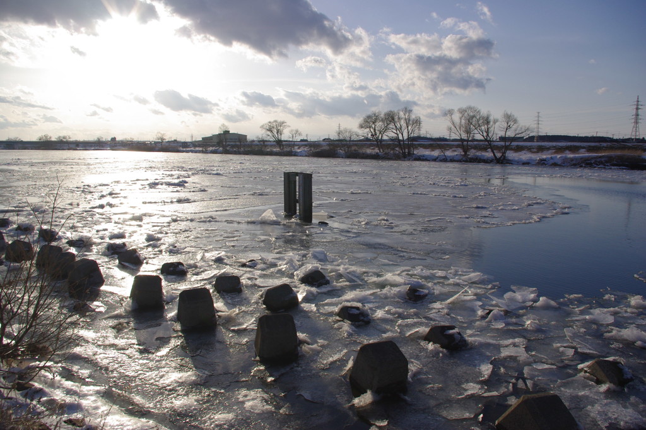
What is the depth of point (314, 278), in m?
4.730
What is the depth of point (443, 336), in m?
3.330
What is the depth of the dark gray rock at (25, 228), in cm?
698.0
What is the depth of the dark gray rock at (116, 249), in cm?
599.2
